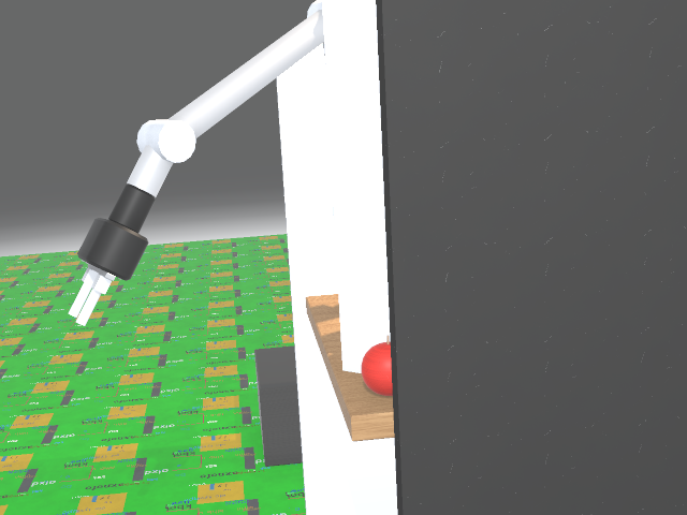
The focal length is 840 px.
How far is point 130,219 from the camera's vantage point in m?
1.01

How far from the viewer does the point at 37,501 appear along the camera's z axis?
219.4 centimetres

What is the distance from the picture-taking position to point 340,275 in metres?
1.02

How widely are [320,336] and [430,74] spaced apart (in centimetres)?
71.9

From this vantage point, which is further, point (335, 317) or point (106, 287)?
point (335, 317)

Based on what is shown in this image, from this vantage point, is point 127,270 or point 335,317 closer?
point 127,270

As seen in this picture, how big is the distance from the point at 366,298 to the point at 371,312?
0.02 m

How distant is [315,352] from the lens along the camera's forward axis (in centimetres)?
164.0

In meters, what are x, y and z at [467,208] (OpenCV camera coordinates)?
(0.078, -0.031, 0.537)

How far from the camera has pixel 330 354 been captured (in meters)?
1.11

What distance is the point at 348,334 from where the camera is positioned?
1.03 meters

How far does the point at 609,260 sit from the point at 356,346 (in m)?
0.51

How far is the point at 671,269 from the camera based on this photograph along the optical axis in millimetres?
565

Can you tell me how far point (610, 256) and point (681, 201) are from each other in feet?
0.19

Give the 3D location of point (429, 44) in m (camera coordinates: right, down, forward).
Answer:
(0.052, -0.129, 0.511)

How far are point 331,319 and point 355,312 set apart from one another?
24.9cm

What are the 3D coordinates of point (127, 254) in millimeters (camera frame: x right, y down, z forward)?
(-254, -3, 978)

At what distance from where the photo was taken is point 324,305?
1343 millimetres

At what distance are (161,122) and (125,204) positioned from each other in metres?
0.11

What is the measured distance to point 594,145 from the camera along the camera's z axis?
539mm

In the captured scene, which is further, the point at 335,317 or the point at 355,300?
the point at 335,317
